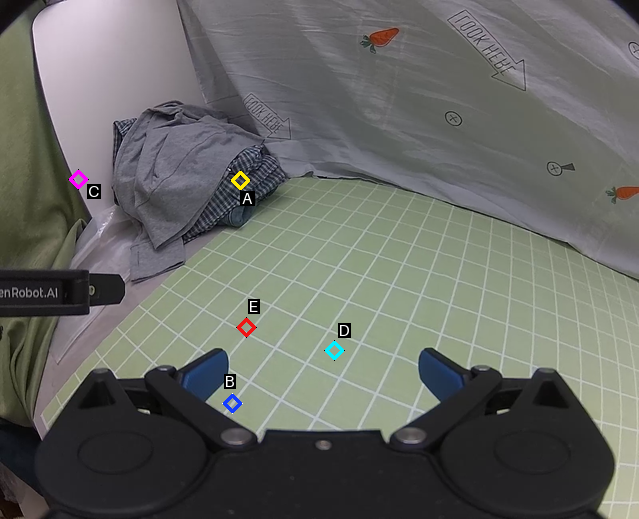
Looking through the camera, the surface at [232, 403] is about 25 centimetres away.
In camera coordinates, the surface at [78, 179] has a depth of 40 centimetres.
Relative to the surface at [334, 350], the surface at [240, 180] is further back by 16 centimetres.
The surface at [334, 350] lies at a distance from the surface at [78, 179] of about 56 centimetres.
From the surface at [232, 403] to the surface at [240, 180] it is 35 centimetres.
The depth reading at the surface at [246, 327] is 32 centimetres.
